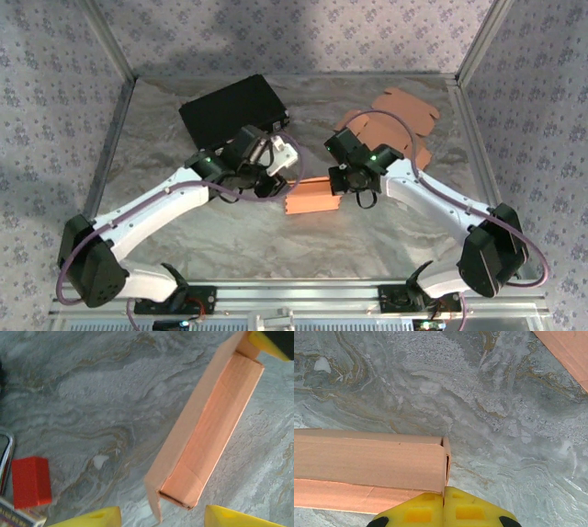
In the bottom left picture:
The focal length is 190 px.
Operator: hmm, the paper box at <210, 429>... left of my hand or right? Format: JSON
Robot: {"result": "right"}
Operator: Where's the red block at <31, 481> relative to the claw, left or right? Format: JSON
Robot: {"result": "left"}
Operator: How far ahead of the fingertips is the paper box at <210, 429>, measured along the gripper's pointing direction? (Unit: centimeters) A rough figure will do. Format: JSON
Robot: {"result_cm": 9}
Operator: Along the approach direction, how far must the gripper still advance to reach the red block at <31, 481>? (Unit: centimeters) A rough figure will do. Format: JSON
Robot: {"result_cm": 12}
